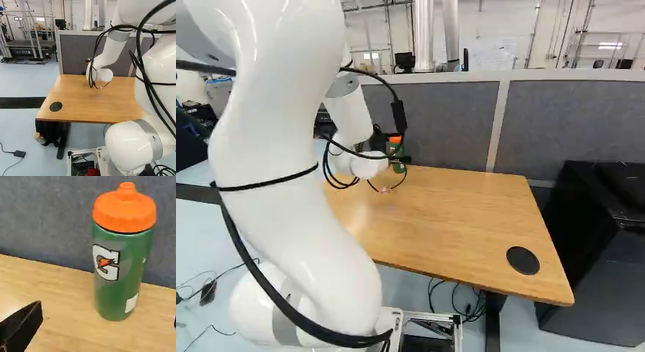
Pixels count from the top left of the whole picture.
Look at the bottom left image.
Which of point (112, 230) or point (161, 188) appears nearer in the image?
point (112, 230)

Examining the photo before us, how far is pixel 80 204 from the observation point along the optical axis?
0.306 m

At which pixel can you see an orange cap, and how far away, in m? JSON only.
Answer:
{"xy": [124, 212], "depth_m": 0.164}

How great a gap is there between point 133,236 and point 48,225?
23.4 centimetres

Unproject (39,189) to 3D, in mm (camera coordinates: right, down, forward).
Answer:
(-83, -130, 313)

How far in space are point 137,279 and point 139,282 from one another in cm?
1.2

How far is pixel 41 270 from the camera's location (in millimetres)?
396

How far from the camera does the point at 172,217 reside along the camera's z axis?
0.268m

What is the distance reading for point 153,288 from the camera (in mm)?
341

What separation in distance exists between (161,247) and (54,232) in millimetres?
218

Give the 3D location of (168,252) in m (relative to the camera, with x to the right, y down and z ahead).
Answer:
(0.155, -0.022, 0.313)

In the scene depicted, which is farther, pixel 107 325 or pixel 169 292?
pixel 169 292

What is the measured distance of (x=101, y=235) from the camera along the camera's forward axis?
0.602ft

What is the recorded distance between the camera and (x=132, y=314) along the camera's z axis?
30.3 cm

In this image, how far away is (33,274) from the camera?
39.0 cm

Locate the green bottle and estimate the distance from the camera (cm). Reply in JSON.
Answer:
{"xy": [119, 262], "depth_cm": 19.3}

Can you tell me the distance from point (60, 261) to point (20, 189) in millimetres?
169

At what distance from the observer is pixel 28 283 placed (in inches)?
14.62

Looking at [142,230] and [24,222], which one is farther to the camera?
[24,222]
